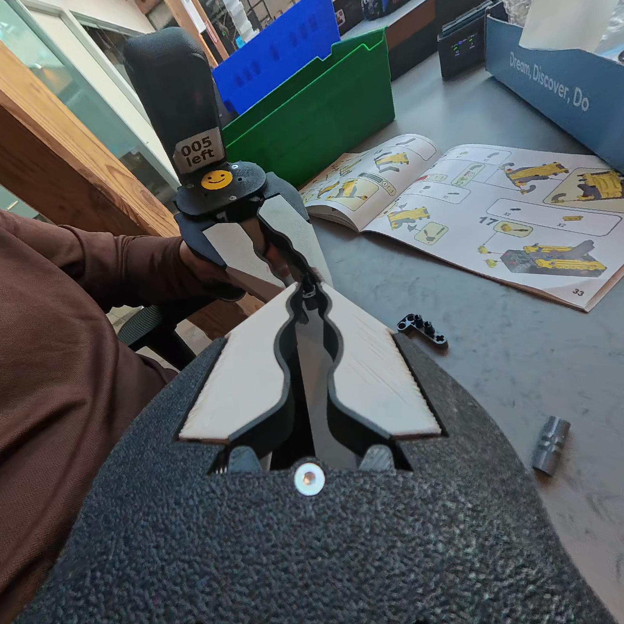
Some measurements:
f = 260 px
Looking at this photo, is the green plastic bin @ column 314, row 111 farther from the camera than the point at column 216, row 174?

Yes

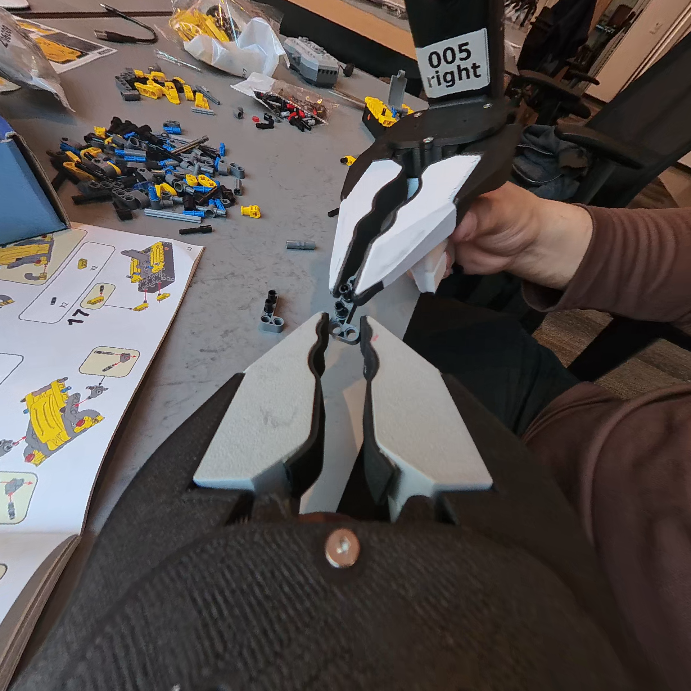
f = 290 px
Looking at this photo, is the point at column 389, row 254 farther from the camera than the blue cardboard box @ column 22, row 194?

No

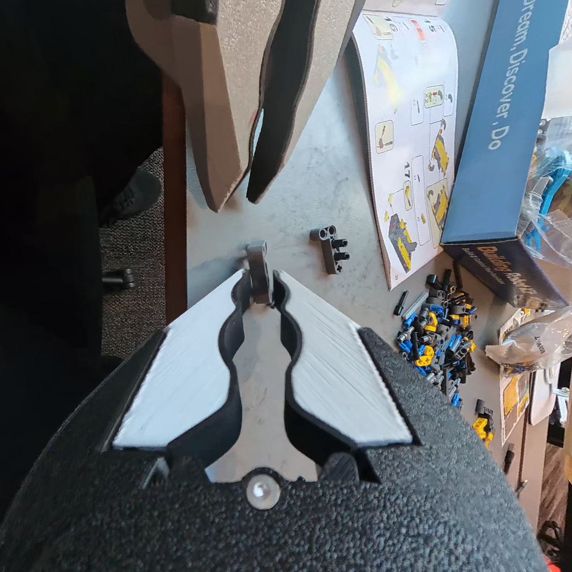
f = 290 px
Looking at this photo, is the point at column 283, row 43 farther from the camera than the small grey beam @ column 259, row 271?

No

